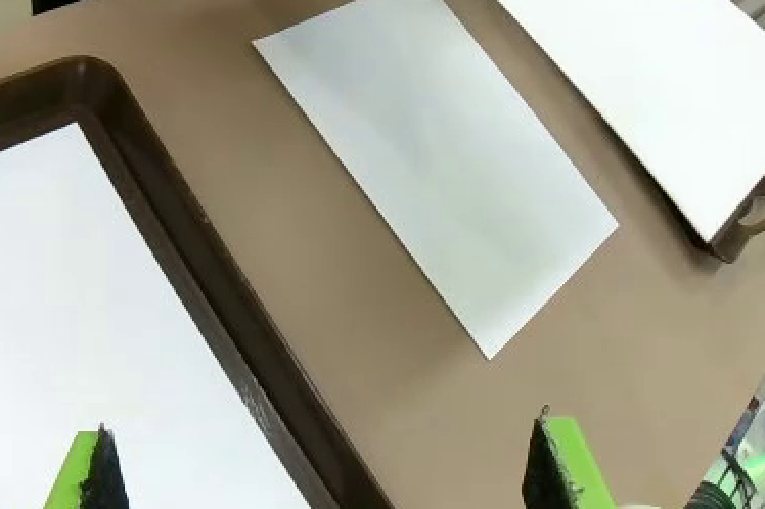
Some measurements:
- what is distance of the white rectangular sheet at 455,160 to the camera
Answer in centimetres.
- about 58.2 centimetres
